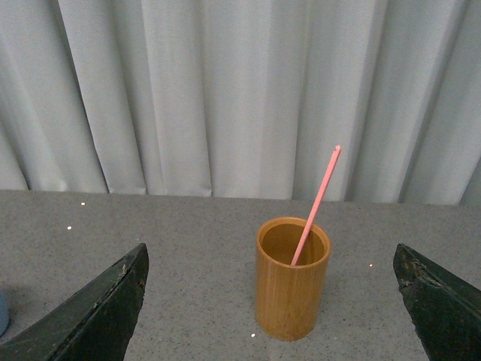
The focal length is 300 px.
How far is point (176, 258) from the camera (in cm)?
48.2
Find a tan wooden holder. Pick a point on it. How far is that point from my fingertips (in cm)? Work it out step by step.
Where the fingertips would meet: pixel (264, 251), depth ~ 10.0 cm
Tan wooden holder: pixel (292, 277), depth ~ 30.4 cm
Ahead = object depth - fingertip depth = 30.4 - 10.0 = 20.4 cm
Right of the fingertips ~ 4.5 cm
Down from the fingertips ~ 7.3 cm
Distance = sqrt(ahead**2 + right**2 + down**2) = sqrt(20.4**2 + 4.5**2 + 7.3**2) = 22.1 cm
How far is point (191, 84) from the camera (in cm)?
51.0
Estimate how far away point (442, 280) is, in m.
0.079
